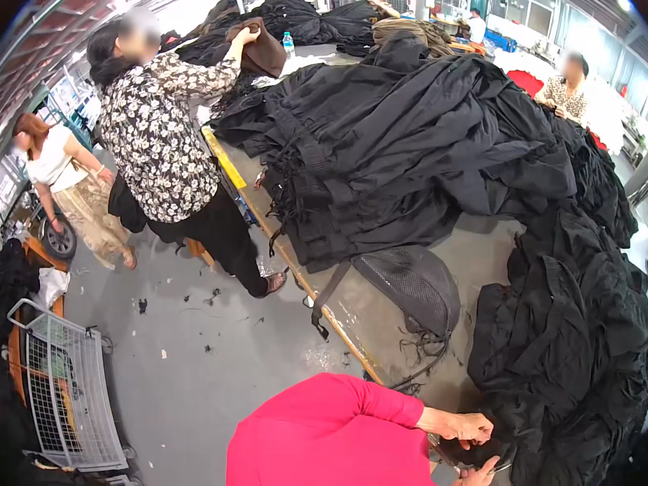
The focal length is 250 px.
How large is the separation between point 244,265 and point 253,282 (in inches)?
5.84

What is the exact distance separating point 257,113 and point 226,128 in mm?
138

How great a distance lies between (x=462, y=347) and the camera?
1.508 ft

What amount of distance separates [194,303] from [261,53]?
4.626ft

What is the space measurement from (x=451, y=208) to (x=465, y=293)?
21.8 cm

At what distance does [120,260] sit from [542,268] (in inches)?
94.34

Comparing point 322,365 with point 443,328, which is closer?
point 443,328

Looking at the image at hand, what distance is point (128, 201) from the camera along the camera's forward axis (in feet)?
3.33

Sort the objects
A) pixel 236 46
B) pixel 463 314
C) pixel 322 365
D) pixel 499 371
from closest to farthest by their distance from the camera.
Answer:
pixel 499 371
pixel 463 314
pixel 236 46
pixel 322 365

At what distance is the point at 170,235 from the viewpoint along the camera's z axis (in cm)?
114.0

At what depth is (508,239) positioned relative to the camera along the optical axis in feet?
1.88

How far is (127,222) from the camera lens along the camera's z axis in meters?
1.18

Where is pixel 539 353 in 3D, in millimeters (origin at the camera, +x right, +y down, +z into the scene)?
(435, 219, 322)

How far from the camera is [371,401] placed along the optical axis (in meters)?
0.32

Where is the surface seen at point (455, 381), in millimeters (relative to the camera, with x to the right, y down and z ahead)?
(288, 300, 428)

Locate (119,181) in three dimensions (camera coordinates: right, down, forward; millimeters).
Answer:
(-1058, -328, 942)

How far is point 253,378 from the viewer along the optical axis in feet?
3.79

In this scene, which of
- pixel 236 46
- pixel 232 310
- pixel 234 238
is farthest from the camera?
pixel 232 310

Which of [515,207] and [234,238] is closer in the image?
[515,207]

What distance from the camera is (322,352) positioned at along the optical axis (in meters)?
1.21

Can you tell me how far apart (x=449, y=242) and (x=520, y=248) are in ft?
0.72

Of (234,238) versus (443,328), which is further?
(234,238)

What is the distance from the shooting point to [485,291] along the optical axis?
481 mm
